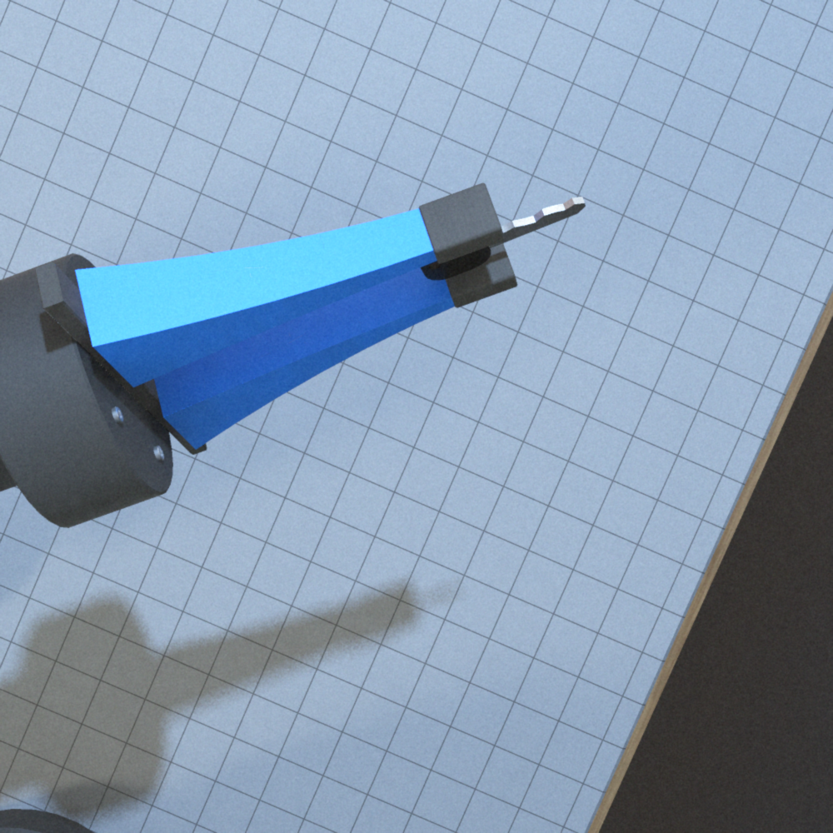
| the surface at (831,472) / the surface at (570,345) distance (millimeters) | 654 |
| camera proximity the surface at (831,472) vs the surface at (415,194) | surface at (415,194) |
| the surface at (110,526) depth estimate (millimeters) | 719 |
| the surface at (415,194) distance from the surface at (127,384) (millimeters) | 306 |
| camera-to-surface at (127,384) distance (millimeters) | 433 |
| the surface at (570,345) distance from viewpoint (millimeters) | 713 |
